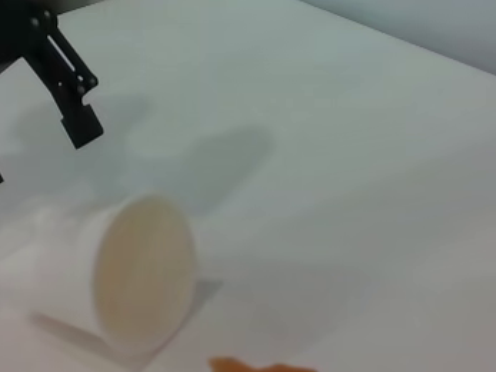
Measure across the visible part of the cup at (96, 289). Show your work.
Physical size ≈ 5.8 cm
Edge pixels: (88, 210), (102, 341)
Size in the image = sqrt((102 - 88)^2 + (341 - 210)^2) = 132 px
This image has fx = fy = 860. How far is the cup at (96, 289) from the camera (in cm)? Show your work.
Distance = focal length * physical size / size in the image = 860 * 5.8 / 132 = 37.8 cm
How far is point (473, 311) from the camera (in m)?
0.413
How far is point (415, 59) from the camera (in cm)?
68.2
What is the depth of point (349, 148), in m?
0.568
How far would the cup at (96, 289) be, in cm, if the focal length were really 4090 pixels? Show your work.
Distance = focal length * physical size / size in the image = 4090 * 5.8 / 132 = 179.7 cm
